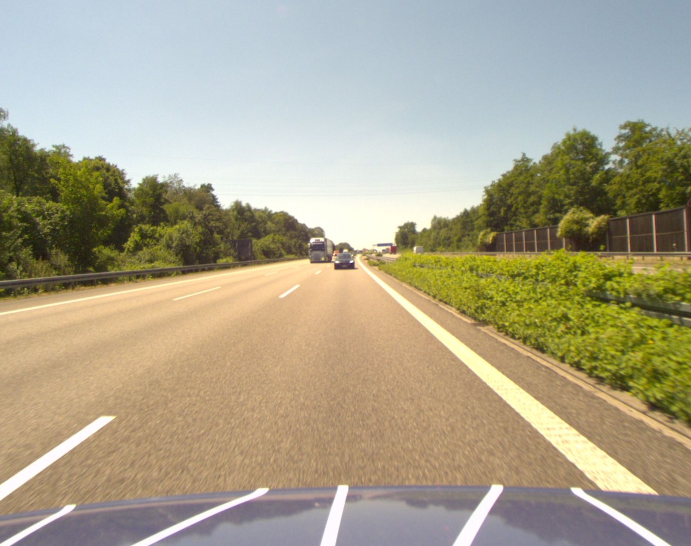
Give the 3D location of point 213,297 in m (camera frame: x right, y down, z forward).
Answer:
(-5.18, 0.92, 17.87)

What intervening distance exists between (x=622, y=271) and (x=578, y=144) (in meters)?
49.0

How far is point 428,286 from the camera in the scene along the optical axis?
51.4ft

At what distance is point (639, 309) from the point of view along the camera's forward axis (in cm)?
649

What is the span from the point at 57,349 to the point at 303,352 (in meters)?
4.66

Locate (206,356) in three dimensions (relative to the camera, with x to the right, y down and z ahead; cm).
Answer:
(-230, 136, 755)

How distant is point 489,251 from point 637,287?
75.3 metres

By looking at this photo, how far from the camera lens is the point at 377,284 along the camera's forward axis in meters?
22.1

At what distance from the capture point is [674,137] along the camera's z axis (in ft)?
128

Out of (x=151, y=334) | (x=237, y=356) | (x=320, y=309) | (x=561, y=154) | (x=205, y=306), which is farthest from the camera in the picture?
(x=561, y=154)

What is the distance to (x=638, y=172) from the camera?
137 ft

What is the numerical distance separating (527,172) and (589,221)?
21.9m

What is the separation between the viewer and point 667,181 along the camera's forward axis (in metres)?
39.5

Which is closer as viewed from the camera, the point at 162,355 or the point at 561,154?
the point at 162,355

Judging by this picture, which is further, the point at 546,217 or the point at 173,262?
the point at 546,217

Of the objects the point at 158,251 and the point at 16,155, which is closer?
the point at 158,251

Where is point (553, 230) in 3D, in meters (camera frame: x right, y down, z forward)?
(24.76, -5.08, 54.39)

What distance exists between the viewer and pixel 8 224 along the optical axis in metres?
21.3

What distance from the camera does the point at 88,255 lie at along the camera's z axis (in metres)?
30.0

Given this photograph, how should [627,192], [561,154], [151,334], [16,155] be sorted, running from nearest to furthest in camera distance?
[151,334], [627,192], [561,154], [16,155]

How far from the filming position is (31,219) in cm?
2569

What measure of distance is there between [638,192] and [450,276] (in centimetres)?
3241

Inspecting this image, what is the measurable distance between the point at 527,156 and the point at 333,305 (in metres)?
62.2
